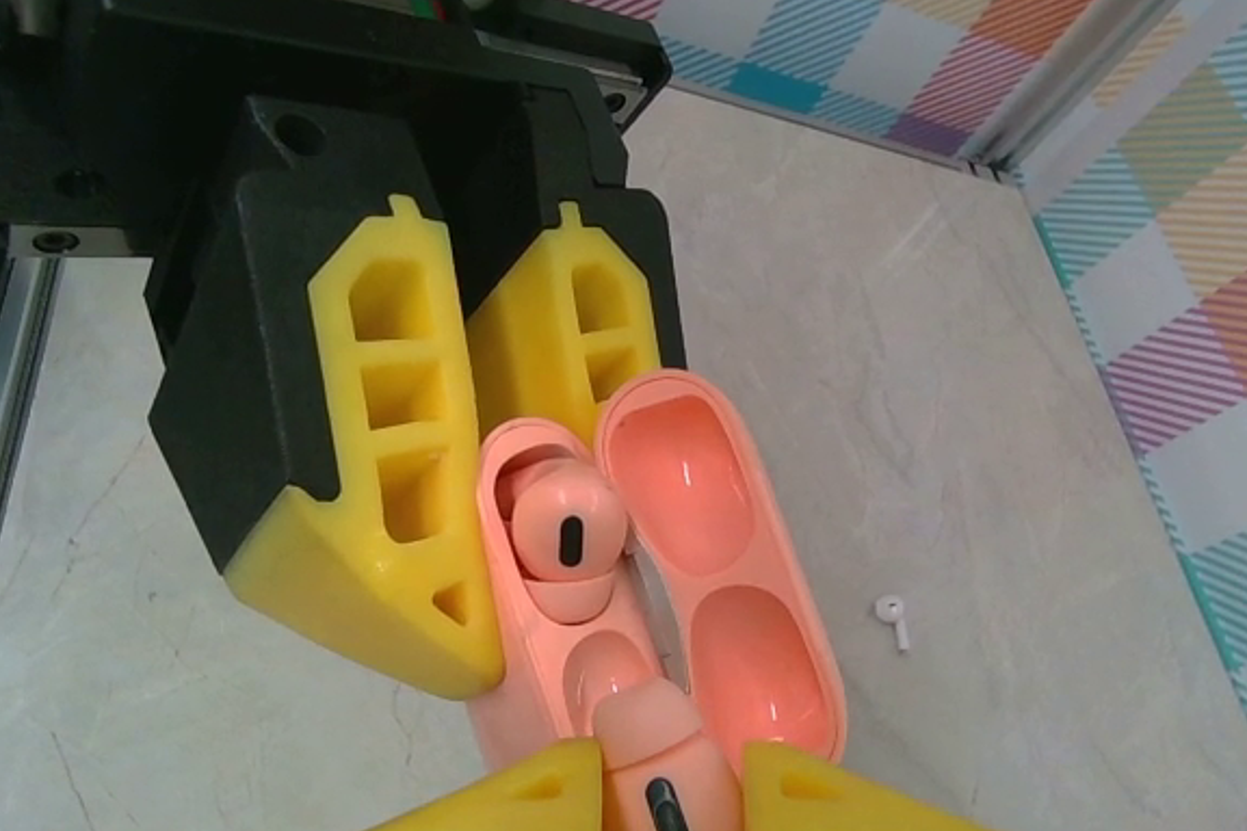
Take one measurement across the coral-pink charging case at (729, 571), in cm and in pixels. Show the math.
Actual span ≈ 1.8 cm
Opposite edges: (670, 595), (790, 547)
Span in pixels = √((790 − 670)² + (595 − 547)²) = 129 px
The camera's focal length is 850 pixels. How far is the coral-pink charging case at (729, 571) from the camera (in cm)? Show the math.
Depth = focal length × actual span / span in pixels = 850 × 1.8 / 129 = 11.9 cm
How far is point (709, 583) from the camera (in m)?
0.116
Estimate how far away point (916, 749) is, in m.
0.451
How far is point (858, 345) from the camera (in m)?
0.584
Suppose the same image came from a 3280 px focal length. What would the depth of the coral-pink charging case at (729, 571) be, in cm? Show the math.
Depth = focal length × actual span / span in pixels = 3280 × 1.8 / 129 = 45.8 cm
